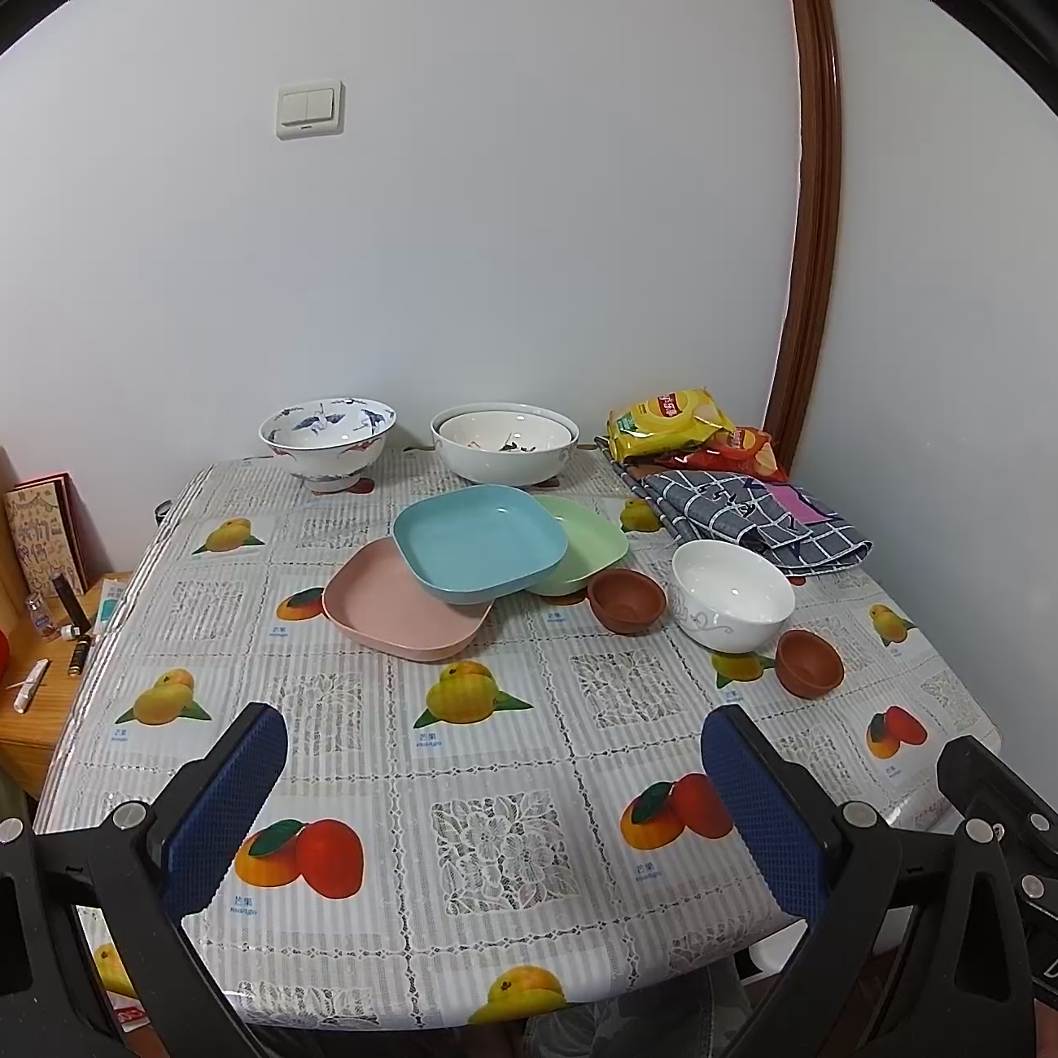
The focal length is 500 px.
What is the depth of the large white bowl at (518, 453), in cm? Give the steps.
Real size: about 17.0 cm
Edge pixels: (434, 439), (574, 448)
Apparent size = sqrt((574 - 434)^2 + (448 - 439)^2) = 140 px
Depth = focal length * real size / apparent size = 500 * 17.0 / 140 = 60.7 cm
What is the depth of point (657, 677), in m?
0.394
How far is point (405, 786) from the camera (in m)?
0.302
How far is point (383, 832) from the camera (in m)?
0.273
